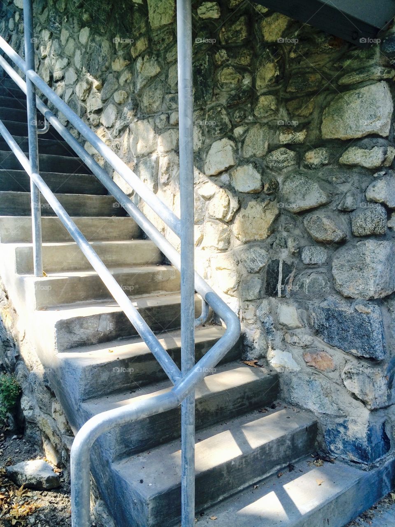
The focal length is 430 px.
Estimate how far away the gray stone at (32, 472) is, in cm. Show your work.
Opposite edges: (6, 474), (58, 474)
Real size ≈ 22.6 cm
Size in the image = 58 - 6 = 52 px
Distance = focal length × real size / size in the image = 430 × 22.6 / 52 = 186.9 cm
